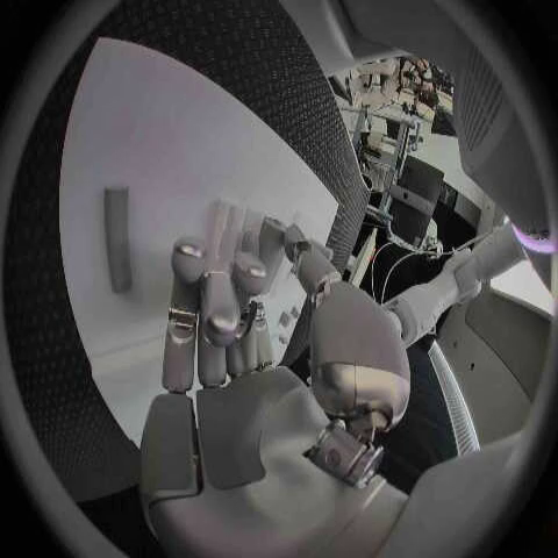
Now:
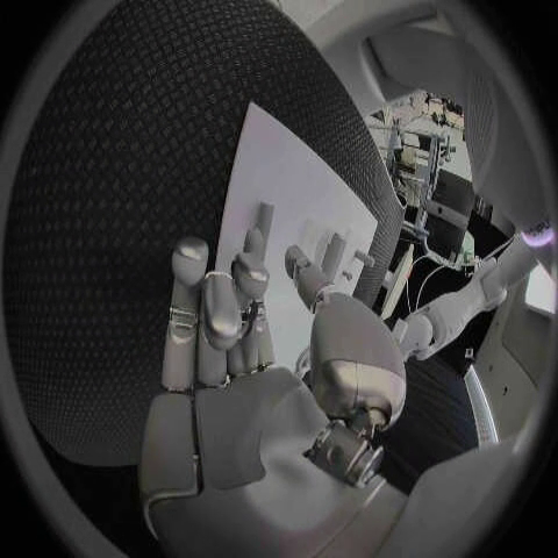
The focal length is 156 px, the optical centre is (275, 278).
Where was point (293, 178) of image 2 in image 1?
[185, 138]
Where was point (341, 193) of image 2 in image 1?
[283, 162]
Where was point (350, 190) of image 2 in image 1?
[299, 159]
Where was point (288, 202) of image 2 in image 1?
[179, 180]
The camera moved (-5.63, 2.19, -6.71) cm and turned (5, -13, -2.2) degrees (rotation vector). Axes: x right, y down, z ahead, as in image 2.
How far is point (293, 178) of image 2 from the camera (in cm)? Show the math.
Same point in image 1: (185, 138)
Lens distortion: too large to triangulate
Depth by eye: about 15.9 cm
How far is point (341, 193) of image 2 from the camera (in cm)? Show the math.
Same point in image 1: (283, 162)
Lens distortion: too large to triangulate
Depth by eye: about 21.5 cm
